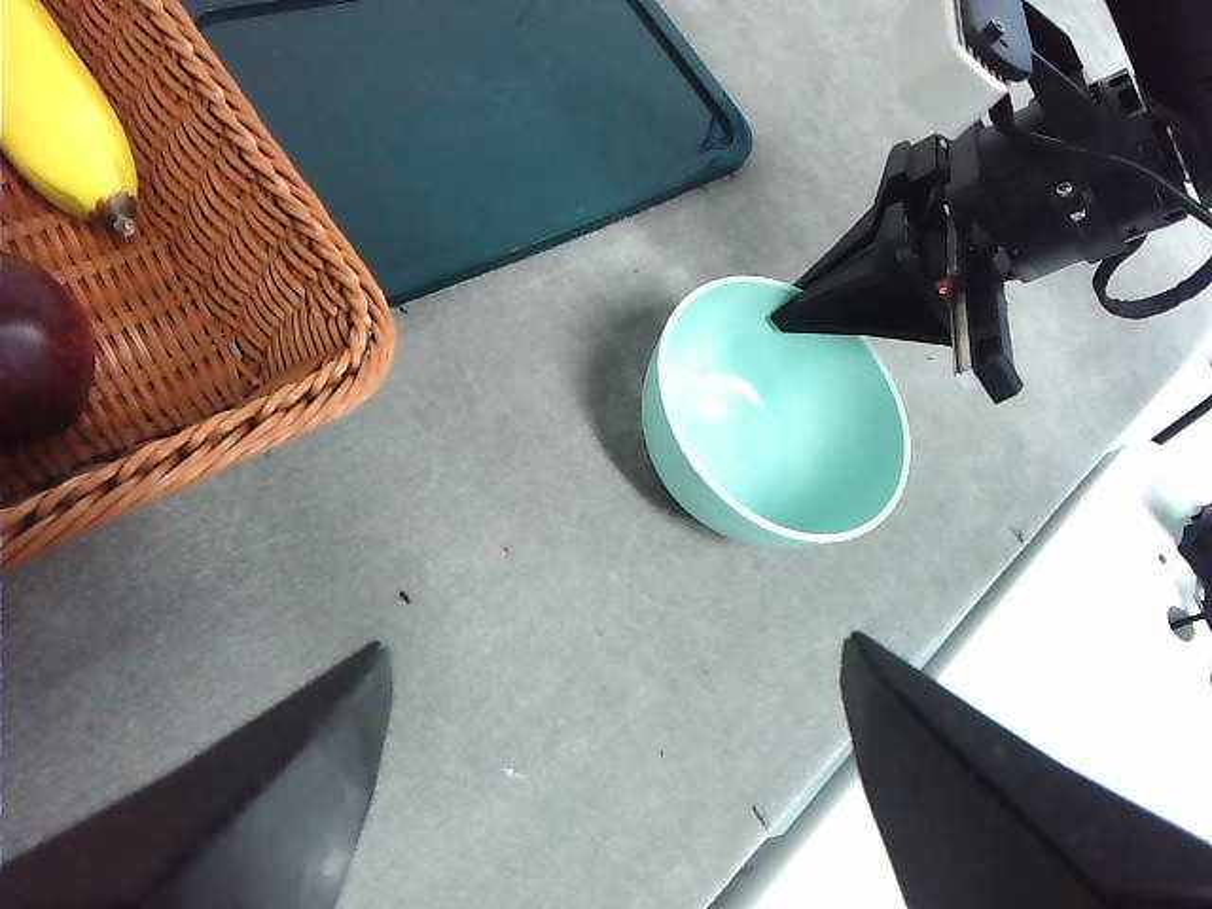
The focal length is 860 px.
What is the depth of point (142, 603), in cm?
27.7
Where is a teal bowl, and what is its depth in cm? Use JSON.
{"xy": [777, 415], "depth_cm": 40.9}
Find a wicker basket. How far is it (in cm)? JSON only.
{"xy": [254, 286], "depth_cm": 30.2}
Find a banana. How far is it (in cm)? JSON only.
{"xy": [55, 103], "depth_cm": 27.9}
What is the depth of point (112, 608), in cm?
27.3
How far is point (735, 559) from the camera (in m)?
0.378
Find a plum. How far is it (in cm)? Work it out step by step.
Pixel: (33, 353)
Edge pixels: (48, 273), (48, 436)
Size in pixels = 436 - 273 = 163 px
Physical size ≈ 4.7 cm
Depth = focal length * physical size / size in pixels = 860 * 4.7 / 163 = 24.8 cm
